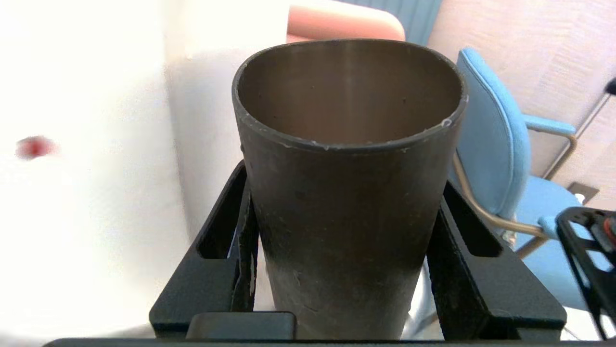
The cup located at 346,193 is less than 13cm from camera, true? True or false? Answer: True.
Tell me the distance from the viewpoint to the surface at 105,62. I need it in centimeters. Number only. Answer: 10.8
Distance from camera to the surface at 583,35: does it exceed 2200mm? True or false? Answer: False.
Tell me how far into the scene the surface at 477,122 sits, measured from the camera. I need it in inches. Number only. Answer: 26.1
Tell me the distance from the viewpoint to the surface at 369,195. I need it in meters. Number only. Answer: 0.071
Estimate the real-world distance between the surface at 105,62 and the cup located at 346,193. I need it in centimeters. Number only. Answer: 9.7
